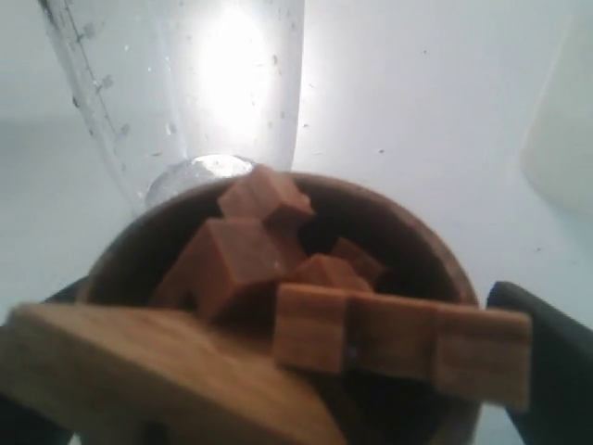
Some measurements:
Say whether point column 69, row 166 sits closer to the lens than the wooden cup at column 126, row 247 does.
no
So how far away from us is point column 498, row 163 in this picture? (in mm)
240 millimeters
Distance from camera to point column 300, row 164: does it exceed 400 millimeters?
no
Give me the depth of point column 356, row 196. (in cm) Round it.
10 centimeters
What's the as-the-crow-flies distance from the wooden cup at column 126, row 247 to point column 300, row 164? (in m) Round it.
0.15 meters
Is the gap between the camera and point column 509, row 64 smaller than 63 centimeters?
yes
